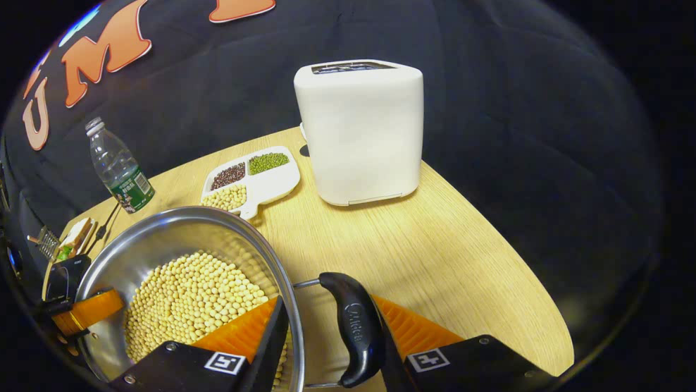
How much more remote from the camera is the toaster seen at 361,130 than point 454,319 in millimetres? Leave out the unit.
46
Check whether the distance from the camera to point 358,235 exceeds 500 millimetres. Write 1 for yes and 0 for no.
0
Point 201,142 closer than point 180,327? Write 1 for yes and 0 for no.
0
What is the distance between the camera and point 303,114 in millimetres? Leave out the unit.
185
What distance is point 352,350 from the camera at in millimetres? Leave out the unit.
88
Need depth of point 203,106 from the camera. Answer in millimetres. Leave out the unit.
434
